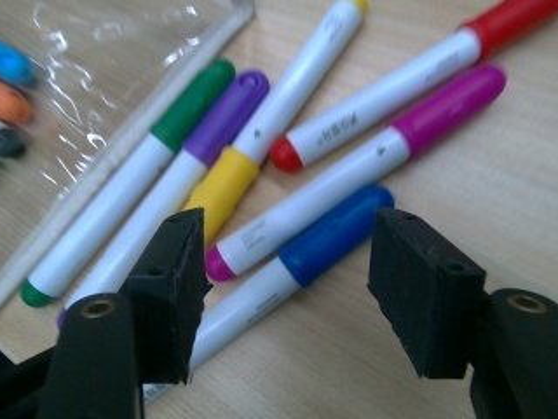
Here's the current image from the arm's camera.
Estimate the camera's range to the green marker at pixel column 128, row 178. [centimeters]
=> Around 15.9 centimeters.
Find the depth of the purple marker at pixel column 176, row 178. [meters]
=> That's 0.154 meters.
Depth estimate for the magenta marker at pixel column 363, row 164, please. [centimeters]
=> The camera is 14.5 centimeters from the magenta marker at pixel column 363, row 164.
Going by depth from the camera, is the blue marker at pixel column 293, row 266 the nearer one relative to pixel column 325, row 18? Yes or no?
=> Yes.
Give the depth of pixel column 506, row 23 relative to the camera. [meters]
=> Around 0.151 meters.
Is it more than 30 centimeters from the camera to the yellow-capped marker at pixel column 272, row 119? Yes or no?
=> No.
